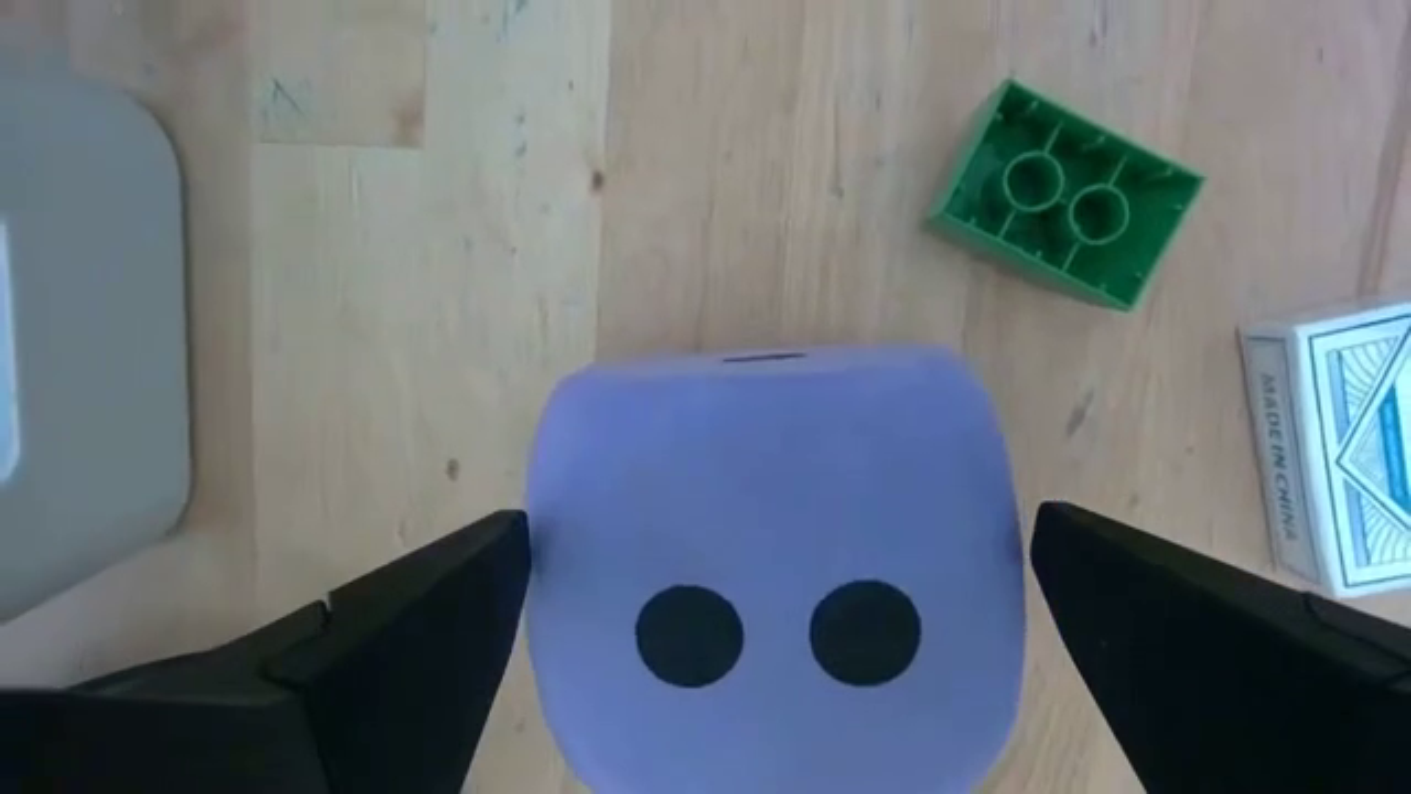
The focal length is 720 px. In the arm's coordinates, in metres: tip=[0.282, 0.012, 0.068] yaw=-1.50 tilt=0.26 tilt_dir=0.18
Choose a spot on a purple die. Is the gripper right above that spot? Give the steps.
Purple die: pixel (777, 561)
Where the gripper would land: (777, 528)
Gap right in the image ≈ 0.000 m
Gap up in the image ≈ -0.005 m
Image right, in the arm's axes = (cos(yaw), sin(yaw)) = (cos(-1.50), sin(-1.50)) = (0.071, -0.997)
Image up, in the arm's axes = (-sin(yaw), cos(yaw)) = (0.997, 0.071)
Move = gap right * image right + gap up * image up = 0.000 * (0.071, -0.997) + (-0.005) * (0.997, 0.071) = (-0.005, 0.000) m
Target = tip + move = (0.282, 0.012) + (-0.005, 0.000) = (0.277, 0.012) m
Distance to move = sqrt((-0.005)^2 + 0.000^2) = 0.005 m
Lined up (within 0.02 m)? 0.005 < 0.02, so yes
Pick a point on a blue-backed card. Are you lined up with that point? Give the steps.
Blue-backed card: pixel (1334, 442)
Where the gripper would land: (777, 528)
Gap right in the image ≈ 0.130 m
Gap up in the image ≈ 0.006 m
Image right, in the arm's axes = (cos(yaw), sin(yaw)) = (cos(-1.50), sin(-1.50)) = (0.071, -0.997)
Image up, in the arm's axes = (-sin(yaw), cos(yaw)) = (0.997, 0.071)
Move = gap right * image right + gap up * image up = 0.130 * (0.071, -0.997) + 0.006 * (0.997, 0.071) = (0.015, -0.129) m
Target = tip + move = (0.282, 0.012) + (0.015, -0.129) = (0.297, -0.117) m
Distance to move = sqrt(0.015^2 + (-0.129)^2) = 0.130 m
Lined up (within 0.02 m)? 0.130 >= 0.02, so no
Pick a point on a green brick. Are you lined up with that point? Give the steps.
Green brick: pixel (1068, 197)
Where the gripper would land: (777, 528)
Gap right in the image ≈ 0.067 m
Gap up in the image ≈ 0.060 m
Image right, in the arm's axes = (cos(yaw), sin(yaw)) = (cos(-1.50), sin(-1.50)) = (0.071, -0.997)
Image up, in the arm's axes = (-sin(yaw), cos(yaw)) = (0.997, 0.071)
Move = gap right * image right + gap up * image up = 0.067 * (0.071, -0.997) + 0.060 * (0.997, 0.071) = (0.065, -0.063) m
Target = tip + move = (0.282, 0.012) + (0.065, -0.063) = (0.347, -0.051) m
Distance to move = sqrt(0.065^2 + (-0.063)^2) = 0.091 m
Lined up (within 0.02 m)? 0.091 >= 0.02, so no
